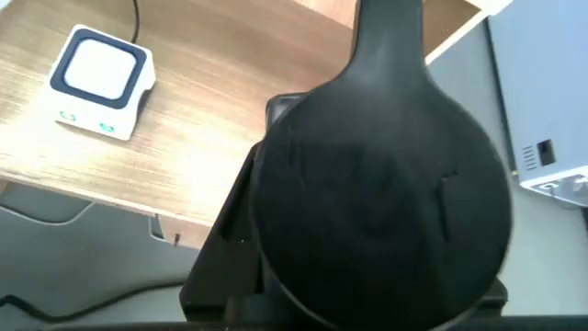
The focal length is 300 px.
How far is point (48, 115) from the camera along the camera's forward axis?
1.307 feet

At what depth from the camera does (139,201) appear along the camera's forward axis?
405mm

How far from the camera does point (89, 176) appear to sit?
39.2cm

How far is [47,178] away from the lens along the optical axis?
0.376 meters

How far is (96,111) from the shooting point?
0.390 m

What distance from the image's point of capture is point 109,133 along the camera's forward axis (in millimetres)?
414

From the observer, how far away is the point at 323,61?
23.36 inches

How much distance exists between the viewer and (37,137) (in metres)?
0.384

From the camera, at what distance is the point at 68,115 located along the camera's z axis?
0.394 metres
